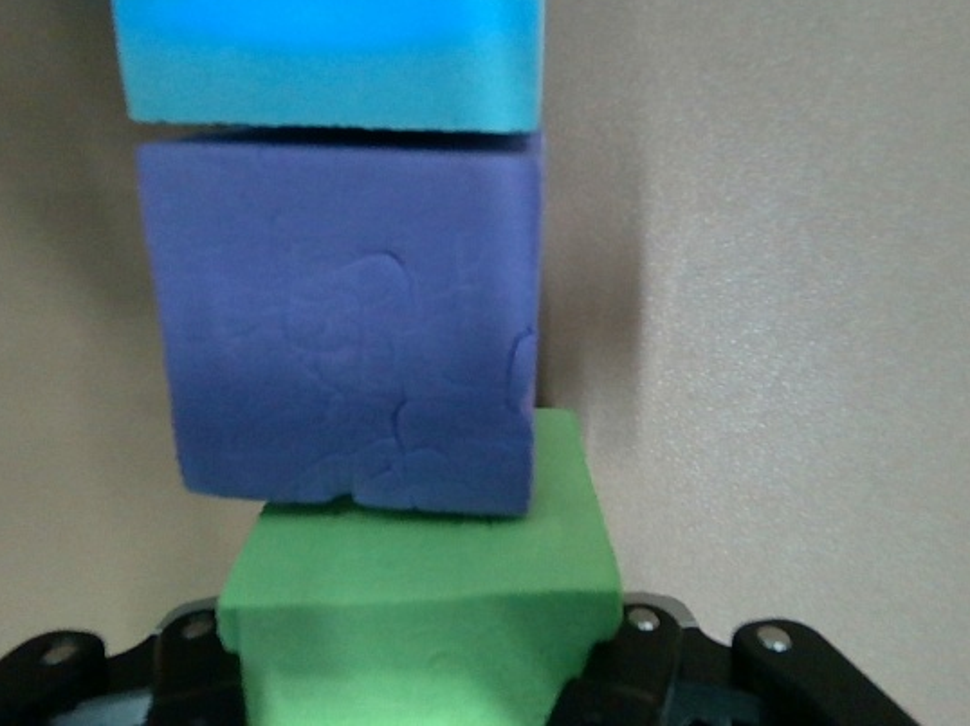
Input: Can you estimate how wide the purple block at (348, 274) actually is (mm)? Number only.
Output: 58
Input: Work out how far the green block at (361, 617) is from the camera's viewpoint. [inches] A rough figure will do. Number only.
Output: 4
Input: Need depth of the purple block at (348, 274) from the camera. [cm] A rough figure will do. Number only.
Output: 10
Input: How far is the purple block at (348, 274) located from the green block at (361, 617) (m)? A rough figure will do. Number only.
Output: 0.05
